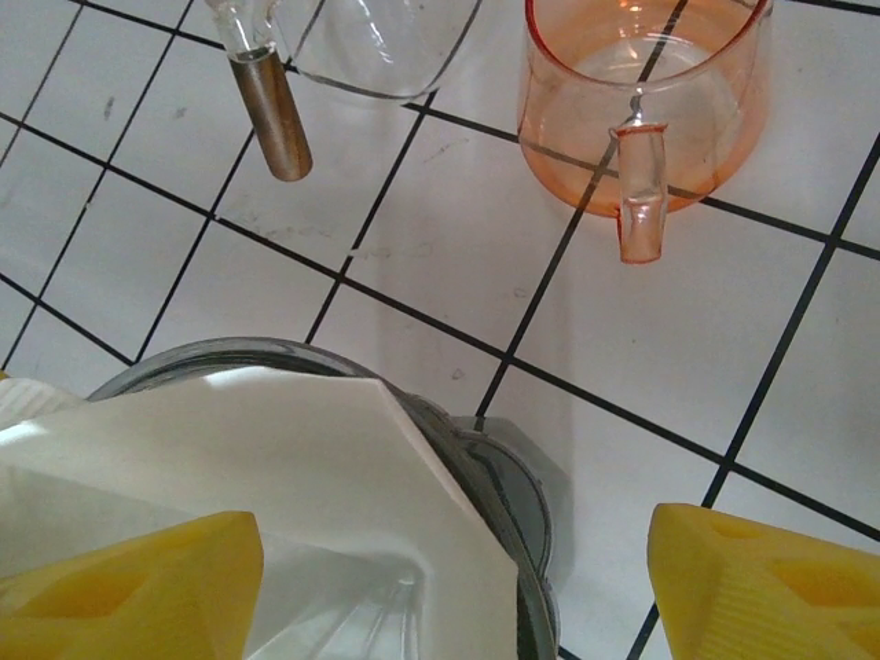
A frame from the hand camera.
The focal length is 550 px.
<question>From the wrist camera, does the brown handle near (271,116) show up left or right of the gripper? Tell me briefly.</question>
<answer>Left, no doubt.</answer>
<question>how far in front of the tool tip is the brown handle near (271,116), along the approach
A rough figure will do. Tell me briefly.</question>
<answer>Roughly 0.19 m ahead of the tips.</answer>
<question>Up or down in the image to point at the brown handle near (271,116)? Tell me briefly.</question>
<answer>Up in the wrist-cam view.</answer>
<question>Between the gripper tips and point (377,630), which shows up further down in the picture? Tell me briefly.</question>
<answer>In the picture, point (377,630) appears further down.</answer>
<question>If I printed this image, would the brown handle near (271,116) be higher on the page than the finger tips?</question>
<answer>Yes.</answer>
